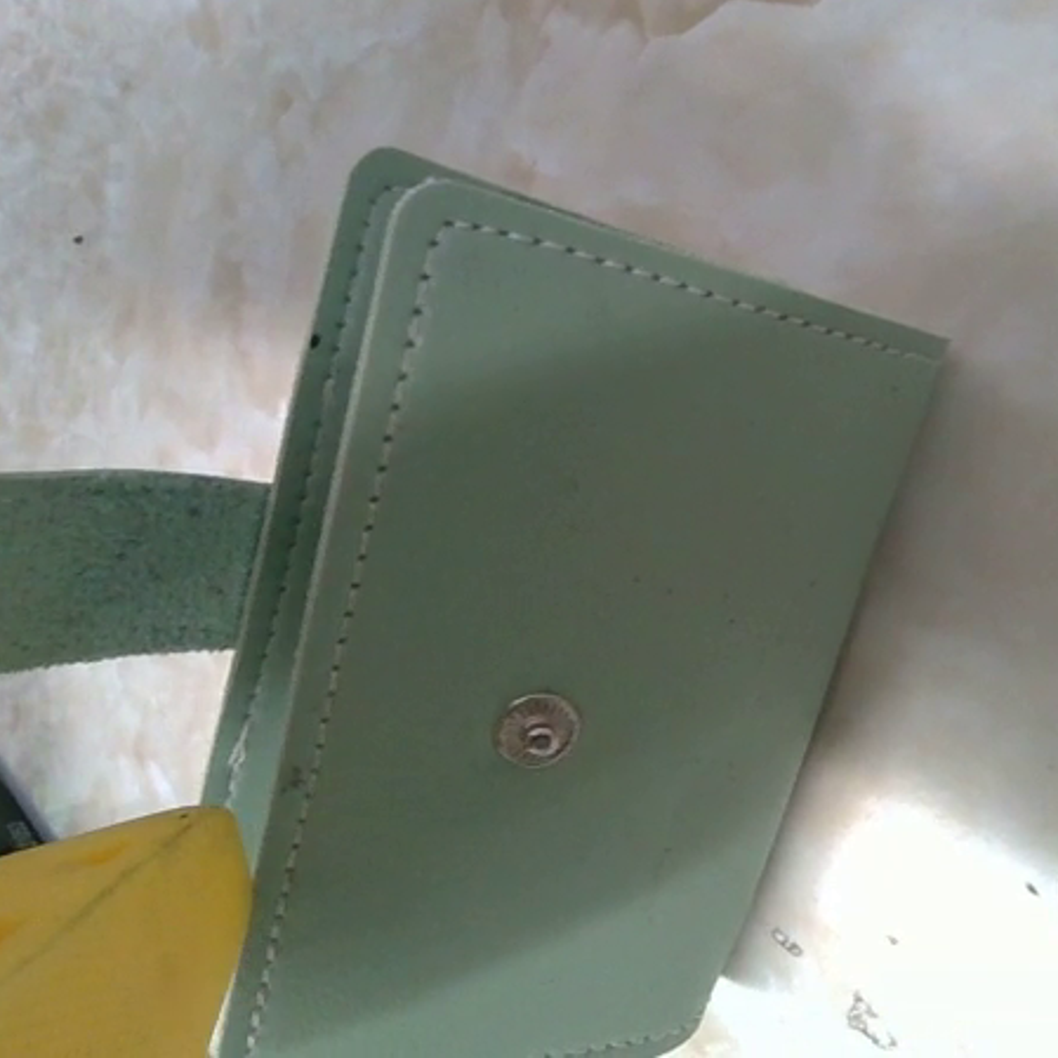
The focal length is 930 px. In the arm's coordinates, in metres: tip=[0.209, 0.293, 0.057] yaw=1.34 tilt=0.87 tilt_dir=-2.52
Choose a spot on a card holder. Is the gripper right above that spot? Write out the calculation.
Card holder: pixel (609, 566)
Where the gripper would land: (884, 775)
Offset right in the picture ≈ -0.006 m
Offset up in the picture ≈ 0.029 m
Picture right, in the arm's axes = (cos(yaw), sin(yaw)) = (cos(1.34), sin(1.34)) = (0.229, 0.973)
Picture up, in the arm's axes = (-sin(yaw), cos(yaw)) = (-0.973, 0.229)
Move = offset right × picture right + offset up × picture up = -0.006 × (0.229, 0.973) + 0.029 × (-0.973, 0.229) = (-0.030, 0.001) m
Goal = tip + move = (0.209, 0.293) + (-0.030, 0.001) = (0.179, 0.294) m
Distance to move = √((-0.030)² + 0.001²) = 0.030 m
Lined up (within 0.02 m)? 0.030 ≥ 0.02, so no
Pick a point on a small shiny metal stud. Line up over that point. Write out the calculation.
Small shiny metal stud: pixel (538, 731)
Where the gripper would land: (884, 775)
Offset right in the picture ≈ -0.013 m
Offset up in the picture ≈ 0.011 m
Picture right, in the arm's axes = (cos(yaw), sin(yaw)) = (cos(1.34), sin(1.34)) = (0.229, 0.973)
Picture up, in the arm's axes = (-sin(yaw), cos(yaw)) = (-0.973, 0.229)
Move = offset right × picture right + offset up × picture up = -0.013 × (0.229, 0.973) + 0.011 × (-0.973, 0.229) = (-0.014, -0.010) m
Goal = tip + move = (0.209, 0.293) + (-0.014, -0.010) = (0.195, 0.283) m
Distance to move = √((-0.014)² + (-0.010)²) = 0.017 m
Lined up already (within 0.02 m)? 0.017 < 0.02, so yes
